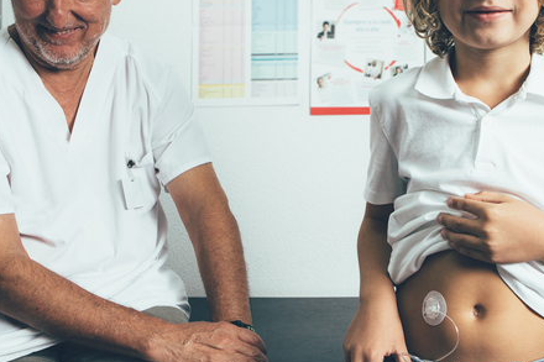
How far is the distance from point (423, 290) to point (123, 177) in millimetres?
661

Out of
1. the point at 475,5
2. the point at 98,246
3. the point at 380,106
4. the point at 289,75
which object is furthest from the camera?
the point at 289,75

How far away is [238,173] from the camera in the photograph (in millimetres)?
1665

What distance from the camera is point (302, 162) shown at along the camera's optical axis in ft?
5.37

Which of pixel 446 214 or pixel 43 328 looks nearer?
pixel 446 214

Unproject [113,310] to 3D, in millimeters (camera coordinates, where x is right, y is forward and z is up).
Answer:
(-277, 962, -228)

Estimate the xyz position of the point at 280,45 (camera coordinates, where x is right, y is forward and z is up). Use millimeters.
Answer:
(27, 1596, 424)

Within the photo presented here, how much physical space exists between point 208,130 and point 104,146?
57 centimetres

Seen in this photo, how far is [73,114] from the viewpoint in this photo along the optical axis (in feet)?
3.65

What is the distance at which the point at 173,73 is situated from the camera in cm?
122

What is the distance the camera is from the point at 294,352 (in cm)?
118

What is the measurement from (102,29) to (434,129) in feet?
2.45

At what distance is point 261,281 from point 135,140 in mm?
717

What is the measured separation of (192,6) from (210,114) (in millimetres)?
338

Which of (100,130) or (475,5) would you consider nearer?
(475,5)

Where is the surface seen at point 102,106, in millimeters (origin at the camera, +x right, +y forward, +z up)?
(-352, 1117, 157)

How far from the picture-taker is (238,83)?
1.62 metres

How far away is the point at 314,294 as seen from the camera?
1668 mm

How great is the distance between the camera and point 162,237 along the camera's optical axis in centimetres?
120

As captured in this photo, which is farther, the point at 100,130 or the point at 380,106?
the point at 100,130

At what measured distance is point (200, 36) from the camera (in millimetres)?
1627

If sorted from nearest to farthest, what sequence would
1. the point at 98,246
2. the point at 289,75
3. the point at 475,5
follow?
the point at 475,5, the point at 98,246, the point at 289,75

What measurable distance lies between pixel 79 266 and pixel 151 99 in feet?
1.23
